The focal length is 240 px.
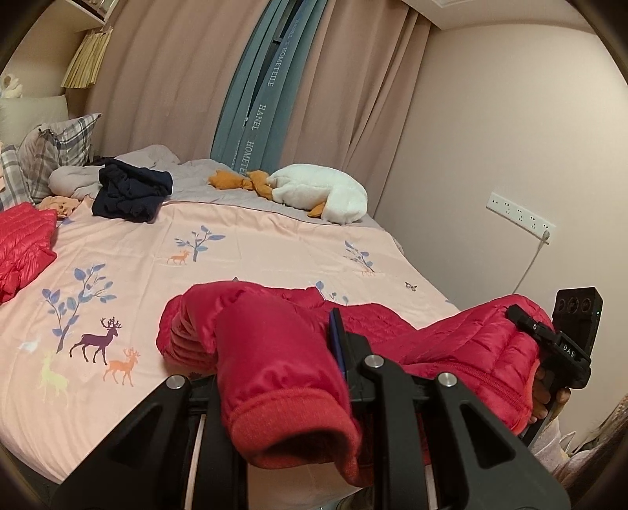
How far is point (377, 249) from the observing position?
41.19 inches

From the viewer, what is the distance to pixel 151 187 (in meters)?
0.68

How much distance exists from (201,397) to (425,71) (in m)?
2.17

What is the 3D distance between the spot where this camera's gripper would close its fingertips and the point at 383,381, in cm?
6.5

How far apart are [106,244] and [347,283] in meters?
0.73

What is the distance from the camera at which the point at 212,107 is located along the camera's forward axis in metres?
1.19

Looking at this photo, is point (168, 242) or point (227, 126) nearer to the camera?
point (168, 242)

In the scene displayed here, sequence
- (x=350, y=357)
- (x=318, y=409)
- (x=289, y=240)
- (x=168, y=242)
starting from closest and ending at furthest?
(x=318, y=409) < (x=350, y=357) < (x=168, y=242) < (x=289, y=240)

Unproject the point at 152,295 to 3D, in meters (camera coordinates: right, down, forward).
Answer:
(-0.334, 0.087, 0.427)

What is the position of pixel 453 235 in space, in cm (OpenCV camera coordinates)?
(81.1, -11.0, 121.5)

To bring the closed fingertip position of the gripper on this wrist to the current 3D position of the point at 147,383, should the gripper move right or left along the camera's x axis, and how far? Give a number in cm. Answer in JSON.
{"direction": "left", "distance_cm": 24.1}

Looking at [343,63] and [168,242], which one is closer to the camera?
[168,242]

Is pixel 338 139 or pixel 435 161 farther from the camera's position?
pixel 338 139

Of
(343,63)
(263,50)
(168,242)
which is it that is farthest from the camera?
(343,63)

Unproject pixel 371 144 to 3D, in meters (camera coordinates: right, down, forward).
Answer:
(0.438, -0.809, 1.612)

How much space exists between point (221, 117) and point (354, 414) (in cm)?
158.1

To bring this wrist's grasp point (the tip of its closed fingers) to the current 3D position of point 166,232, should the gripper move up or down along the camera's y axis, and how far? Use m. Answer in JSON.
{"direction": "up", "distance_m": 0.105}

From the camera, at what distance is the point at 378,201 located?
1.86 metres

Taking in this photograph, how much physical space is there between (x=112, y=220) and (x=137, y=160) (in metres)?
0.63

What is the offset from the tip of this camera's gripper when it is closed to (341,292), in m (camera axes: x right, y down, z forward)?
(0.085, 0.072, 0.541)

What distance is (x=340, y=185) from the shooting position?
3.455ft

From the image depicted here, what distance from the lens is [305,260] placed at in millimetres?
785

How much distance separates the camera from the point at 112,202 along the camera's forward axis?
59.3cm

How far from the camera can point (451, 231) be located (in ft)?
4.02

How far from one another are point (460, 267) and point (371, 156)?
3.347 feet

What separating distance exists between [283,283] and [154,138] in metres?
1.33

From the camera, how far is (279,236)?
88.6 cm
